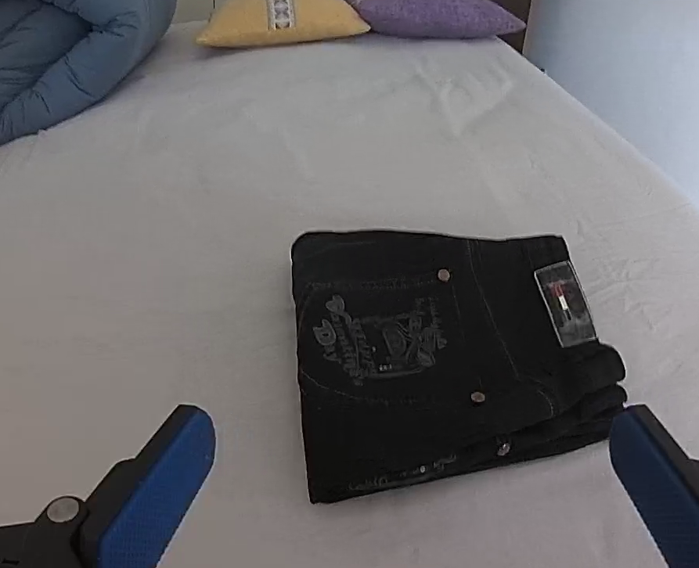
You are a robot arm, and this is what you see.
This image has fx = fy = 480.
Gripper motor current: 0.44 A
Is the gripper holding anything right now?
No, its jaws are open and nothing is gripped.
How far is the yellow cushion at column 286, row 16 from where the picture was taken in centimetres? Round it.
The camera is 102 centimeters from the yellow cushion at column 286, row 16.
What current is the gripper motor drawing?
0.44 A
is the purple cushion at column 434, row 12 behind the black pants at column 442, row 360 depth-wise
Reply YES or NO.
YES.
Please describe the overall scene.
The view looks across a bed covered with a plain white sheet. Dark folded jeans lie near the front, and a puffy blue duvet sits at the upper left. A yellow pillow and a purple one rest at the far end.
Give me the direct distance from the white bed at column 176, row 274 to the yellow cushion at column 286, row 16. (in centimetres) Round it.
Best guess: 81 centimeters.
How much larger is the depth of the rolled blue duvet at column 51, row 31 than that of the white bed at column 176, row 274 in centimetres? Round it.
20 centimeters behind.
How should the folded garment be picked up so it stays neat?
Grip all the layers together and lift gently.
